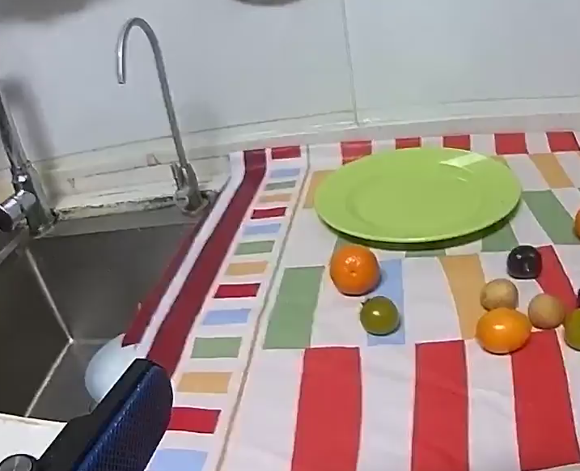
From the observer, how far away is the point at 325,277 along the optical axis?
0.432m

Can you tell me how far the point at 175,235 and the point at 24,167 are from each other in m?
0.274

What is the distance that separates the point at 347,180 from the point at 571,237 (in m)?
0.258

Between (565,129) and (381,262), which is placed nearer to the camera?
(381,262)

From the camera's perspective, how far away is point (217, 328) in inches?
15.75

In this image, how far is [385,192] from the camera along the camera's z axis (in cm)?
54.2

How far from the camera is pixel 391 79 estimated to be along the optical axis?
620mm

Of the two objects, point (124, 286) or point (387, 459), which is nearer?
point (387, 459)

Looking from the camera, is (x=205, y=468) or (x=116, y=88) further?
(x=116, y=88)

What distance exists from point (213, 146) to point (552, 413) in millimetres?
564

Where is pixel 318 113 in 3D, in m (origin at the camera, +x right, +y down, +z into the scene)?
(0.036, -0.165, 0.661)

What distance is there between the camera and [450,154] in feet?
1.868

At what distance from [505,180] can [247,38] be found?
0.374 metres

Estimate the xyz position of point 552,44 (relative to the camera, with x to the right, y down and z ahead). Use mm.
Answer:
(339, -256, 555)

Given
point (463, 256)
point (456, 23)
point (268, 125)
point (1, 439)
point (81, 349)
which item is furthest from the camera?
point (81, 349)

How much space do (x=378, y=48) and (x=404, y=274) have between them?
333 mm

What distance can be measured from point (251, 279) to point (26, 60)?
21.53 inches

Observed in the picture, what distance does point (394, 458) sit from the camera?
0.860 feet

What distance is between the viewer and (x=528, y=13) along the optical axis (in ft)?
1.772

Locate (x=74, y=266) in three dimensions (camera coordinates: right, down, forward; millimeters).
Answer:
(-324, 47, 691)

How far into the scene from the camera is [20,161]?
658 millimetres

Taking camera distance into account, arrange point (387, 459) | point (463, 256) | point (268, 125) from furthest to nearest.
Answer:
point (268, 125) > point (463, 256) > point (387, 459)

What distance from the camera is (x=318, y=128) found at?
2.170 feet
